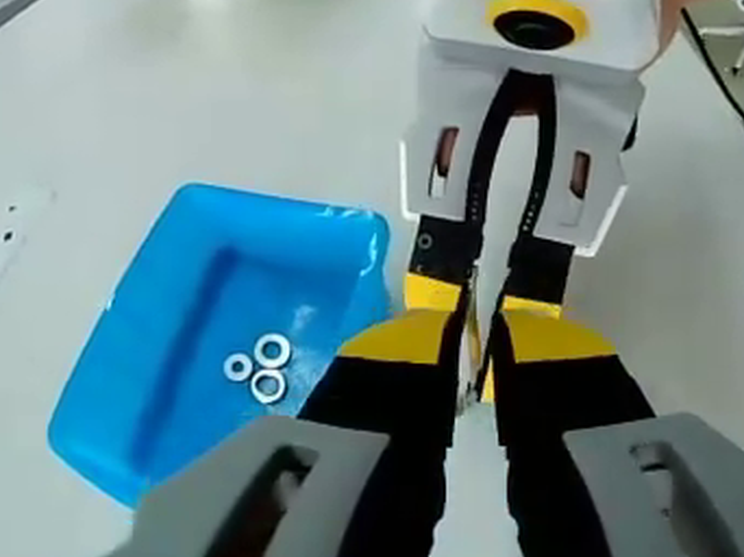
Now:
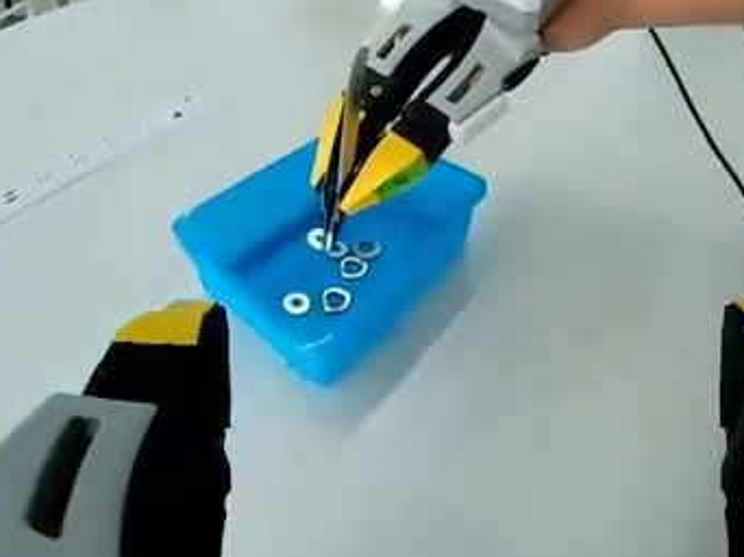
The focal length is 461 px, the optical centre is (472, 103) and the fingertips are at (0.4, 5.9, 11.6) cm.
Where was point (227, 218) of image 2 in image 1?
[101, 390]
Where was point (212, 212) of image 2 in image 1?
[81, 388]
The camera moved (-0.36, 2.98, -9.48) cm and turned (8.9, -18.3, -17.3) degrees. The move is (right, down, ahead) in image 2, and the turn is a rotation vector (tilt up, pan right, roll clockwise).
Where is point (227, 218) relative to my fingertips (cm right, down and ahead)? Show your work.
Same point in image 1: (101, 390)
Lens distortion: too large to triangulate
Depth by eye ≈ 25.0 cm
Right of the camera ≈ -15.2 cm
Down from the camera ≈ 7.1 cm
Offset = (right, down, depth) - fingertips = (-15.2, 7.1, 25.0) - (0.4, 5.9, 11.6) = (-15.6, 1.2, 13.4) cm
Is that point where the fingertips would close? no
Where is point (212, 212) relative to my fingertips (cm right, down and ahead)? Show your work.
Same point in image 1: (81, 388)
Lens distortion: too large to triangulate
Depth by eye ≈ 23.8 cm
Right of the camera ≈ -15.5 cm
Down from the camera ≈ 6.5 cm
Offset = (right, down, depth) - fingertips = (-15.5, 6.5, 23.8) - (0.4, 5.9, 11.6) = (-15.9, 0.6, 12.2) cm
Is that point where the fingertips would close? no
